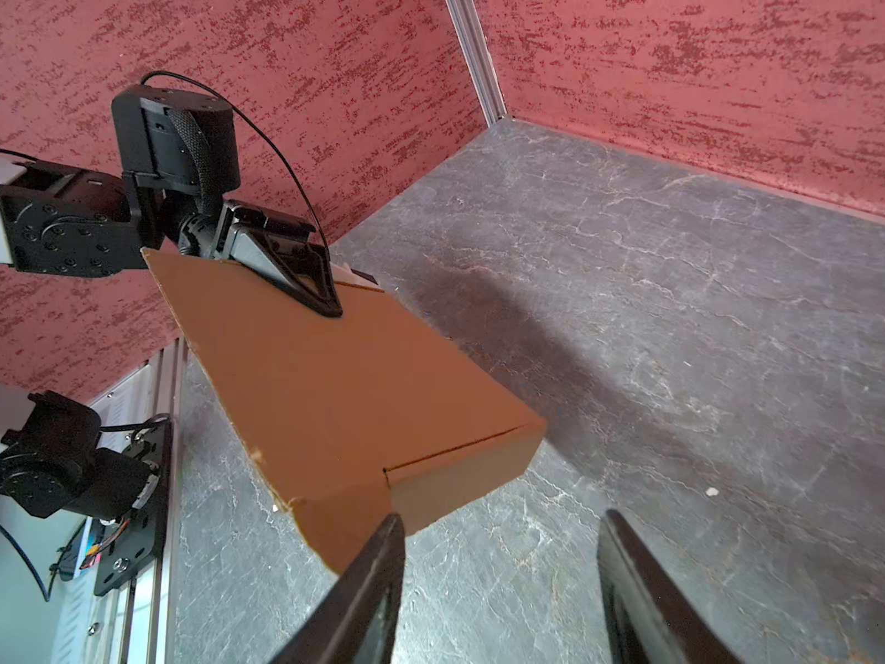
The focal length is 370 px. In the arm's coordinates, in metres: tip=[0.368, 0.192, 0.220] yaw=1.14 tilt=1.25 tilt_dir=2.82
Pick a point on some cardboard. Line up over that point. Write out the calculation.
Cardboard: at (374, 425)
Where the gripper would land: (598, 634)
Gap right in the picture ≈ -0.066 m
Gap up in the picture ≈ 0.057 m
Picture right, in the arm's axes = (cos(yaw), sin(yaw)) = (cos(1.14), sin(1.14)) = (0.418, 0.909)
Picture up, in the arm's axes = (-sin(yaw), cos(yaw)) = (-0.909, 0.418)
Move = gap right × picture right + gap up × picture up = -0.066 × (0.418, 0.909) + 0.057 × (-0.909, 0.418) = (-0.079, -0.036) m
New position = tip + move = (0.368, 0.192) + (-0.079, -0.036) = (0.289, 0.156) m
Distance to move = √((-0.079)² + (-0.036)²) = 0.087 m
Lined up before moving (within 0.02 m)? 0.087 ≥ 0.02, so no
